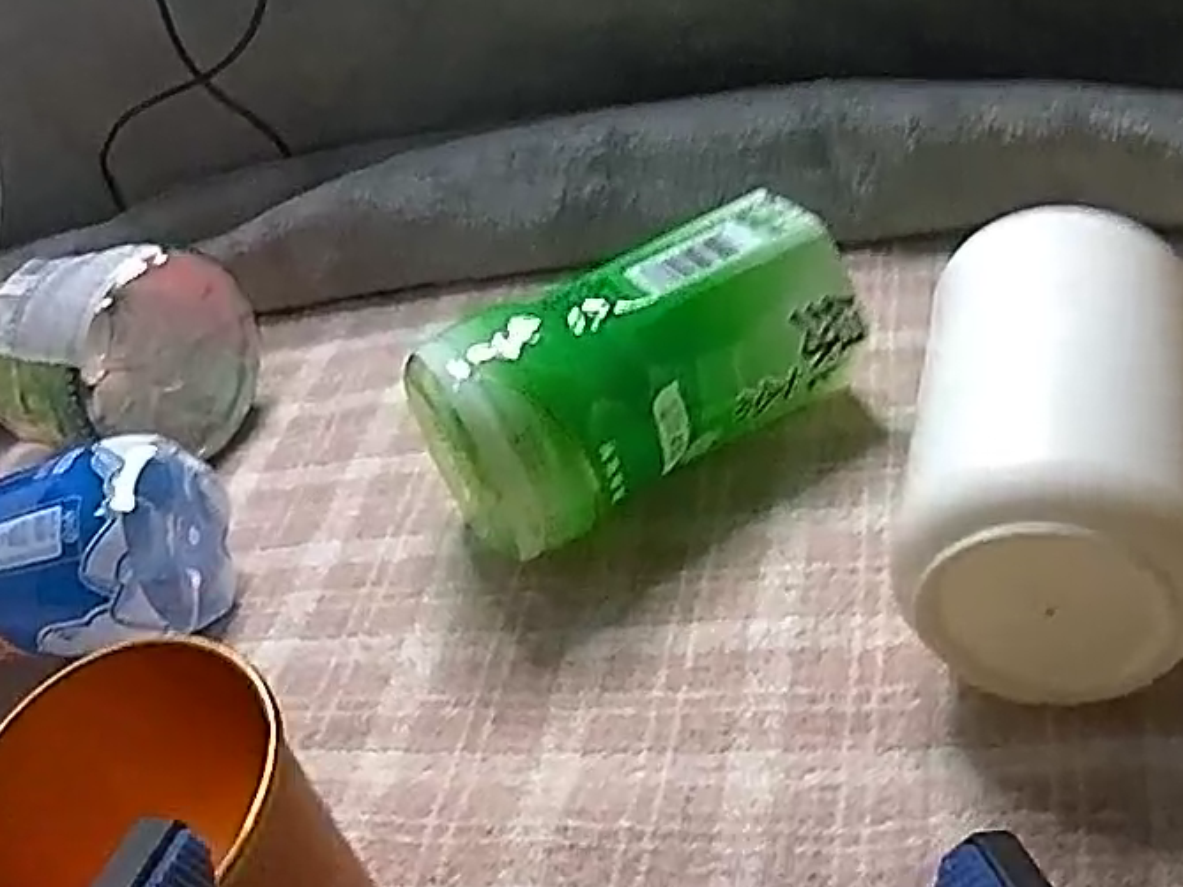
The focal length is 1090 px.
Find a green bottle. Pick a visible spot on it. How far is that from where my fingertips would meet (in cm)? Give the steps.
Where the fingertips would meet: at (574, 851), depth ≈ 12.9 cm
Green bottle: at (648, 371), depth ≈ 27.4 cm
Ahead = object depth − fingertip depth = 27.4 − 12.9 = 14.5 cm
Right of the fingertips ≈ 2.0 cm
Down from the fingertips ≈ -8.2 cm
Straight-line distance = √(ahead² + right² + down²) = √(14.5² + 2.0² + (-8.2)²) = 16.8 cm
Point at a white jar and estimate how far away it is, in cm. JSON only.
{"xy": [1063, 460], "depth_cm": 18.7}
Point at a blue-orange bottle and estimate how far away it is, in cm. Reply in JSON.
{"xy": [46, 566], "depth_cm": 28.4}
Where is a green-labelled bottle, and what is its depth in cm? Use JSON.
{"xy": [82, 354], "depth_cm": 33.3}
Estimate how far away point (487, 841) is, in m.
0.244
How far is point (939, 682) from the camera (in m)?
0.241
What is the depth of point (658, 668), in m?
0.268
